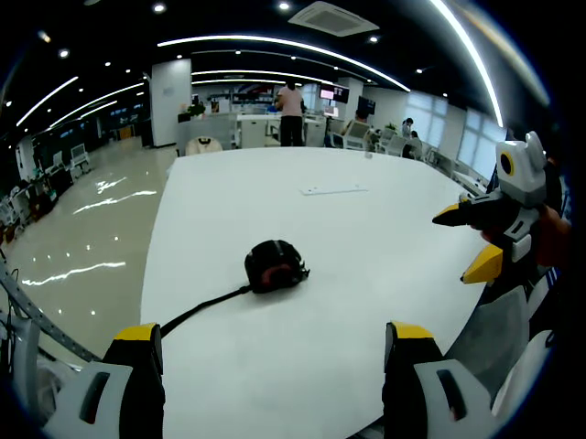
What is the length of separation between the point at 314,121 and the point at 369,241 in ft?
11.709

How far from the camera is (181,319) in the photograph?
0.826ft

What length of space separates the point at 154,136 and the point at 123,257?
14.504ft

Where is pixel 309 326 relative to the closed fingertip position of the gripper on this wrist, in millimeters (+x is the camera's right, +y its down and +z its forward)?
(40, 86, 153)

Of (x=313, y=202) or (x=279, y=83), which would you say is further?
(x=279, y=83)

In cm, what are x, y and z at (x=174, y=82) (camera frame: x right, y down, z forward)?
(-289.1, -402.0, 350.5)

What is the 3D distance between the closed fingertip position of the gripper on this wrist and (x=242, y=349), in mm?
167

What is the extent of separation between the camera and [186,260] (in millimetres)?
350

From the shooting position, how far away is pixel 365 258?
39.3 centimetres

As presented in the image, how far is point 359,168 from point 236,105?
5.686 metres

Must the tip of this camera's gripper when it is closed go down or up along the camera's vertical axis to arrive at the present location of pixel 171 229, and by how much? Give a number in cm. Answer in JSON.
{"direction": "up", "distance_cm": 6.4}

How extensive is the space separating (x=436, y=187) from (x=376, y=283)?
1.067 m

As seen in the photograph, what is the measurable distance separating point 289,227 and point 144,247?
175.4cm

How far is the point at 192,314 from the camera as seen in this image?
0.264 m

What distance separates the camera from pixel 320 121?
11.070ft

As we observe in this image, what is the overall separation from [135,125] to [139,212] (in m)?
4.680

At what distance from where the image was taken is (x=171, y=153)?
3813mm

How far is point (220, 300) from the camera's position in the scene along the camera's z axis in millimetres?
291

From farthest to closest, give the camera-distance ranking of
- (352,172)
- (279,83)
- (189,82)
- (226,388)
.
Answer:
1. (279,83)
2. (189,82)
3. (352,172)
4. (226,388)

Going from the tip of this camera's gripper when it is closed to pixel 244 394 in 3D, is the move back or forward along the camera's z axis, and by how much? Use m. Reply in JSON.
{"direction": "forward", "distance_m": 0.063}

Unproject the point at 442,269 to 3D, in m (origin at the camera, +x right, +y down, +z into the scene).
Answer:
(0.421, 0.100, 0.371)

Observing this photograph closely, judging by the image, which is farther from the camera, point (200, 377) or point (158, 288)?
point (158, 288)

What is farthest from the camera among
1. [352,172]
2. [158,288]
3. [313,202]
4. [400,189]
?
[352,172]

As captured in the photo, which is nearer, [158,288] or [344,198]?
[158,288]

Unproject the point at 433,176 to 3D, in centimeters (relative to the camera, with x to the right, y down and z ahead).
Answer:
(121.2, -44.0, 115.3)

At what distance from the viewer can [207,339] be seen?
0.235 meters

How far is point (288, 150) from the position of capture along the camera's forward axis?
1025 millimetres
